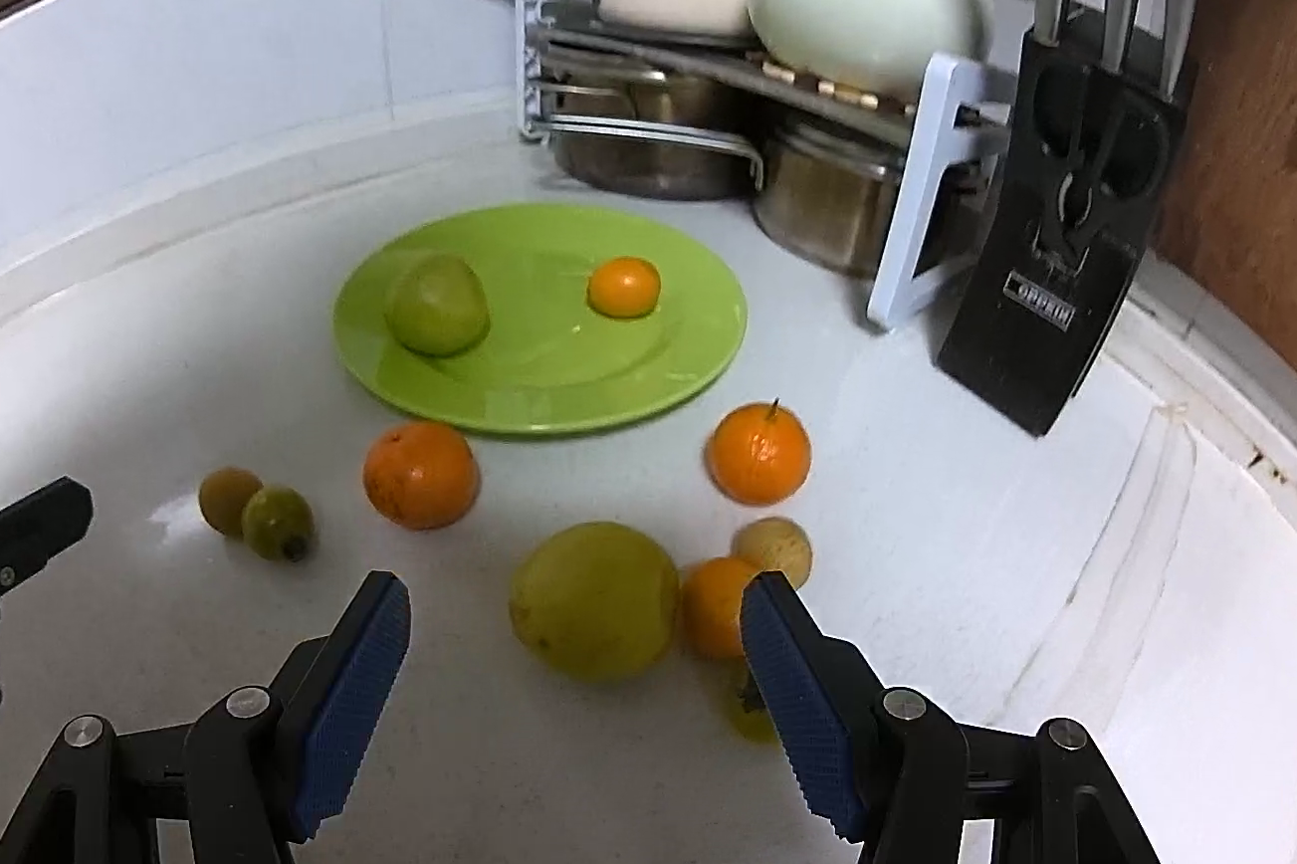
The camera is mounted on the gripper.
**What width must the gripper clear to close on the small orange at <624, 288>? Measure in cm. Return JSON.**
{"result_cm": 3.8}

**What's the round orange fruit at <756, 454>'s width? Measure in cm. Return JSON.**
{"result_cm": 4.1}

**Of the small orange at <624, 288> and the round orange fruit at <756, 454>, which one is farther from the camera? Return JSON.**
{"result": "small orange"}

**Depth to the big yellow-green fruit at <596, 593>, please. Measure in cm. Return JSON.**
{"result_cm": 16.2}

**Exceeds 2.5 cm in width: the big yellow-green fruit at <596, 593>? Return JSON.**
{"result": true}

